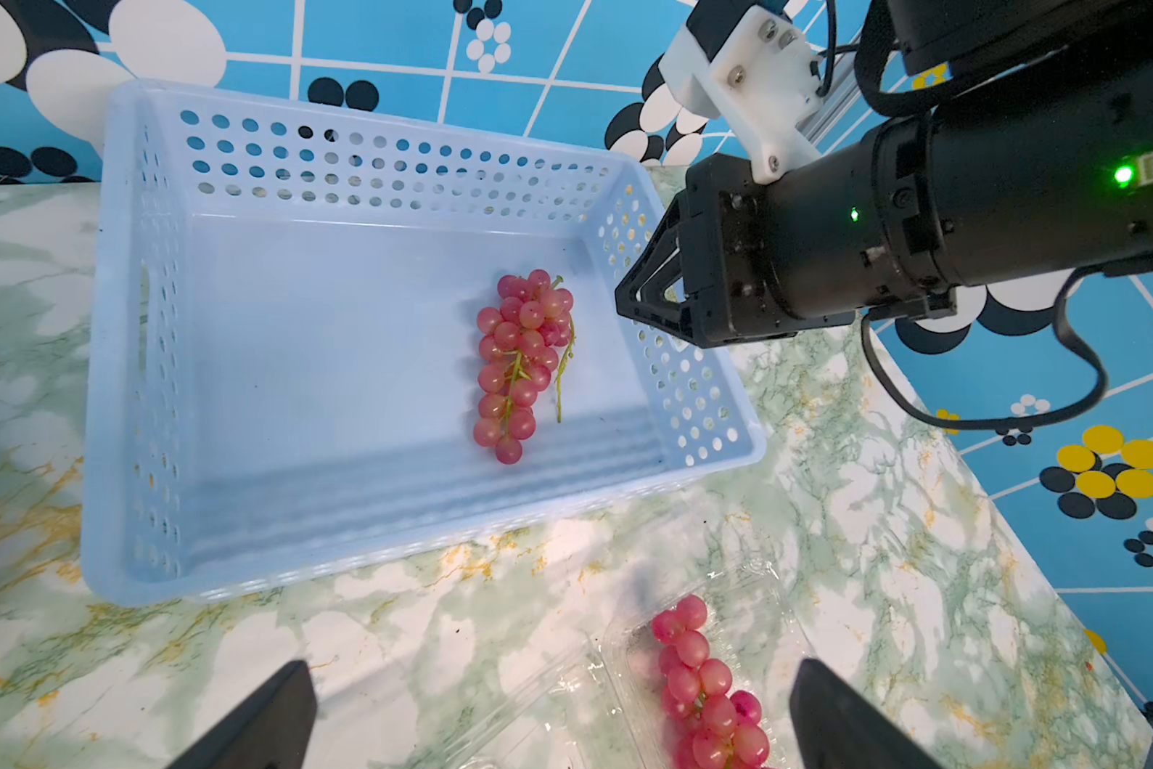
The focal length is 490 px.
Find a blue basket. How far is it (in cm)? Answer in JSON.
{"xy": [314, 237], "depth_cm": 35.1}
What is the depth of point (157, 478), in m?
0.216
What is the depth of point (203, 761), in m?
0.071
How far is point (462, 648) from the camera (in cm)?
27.7
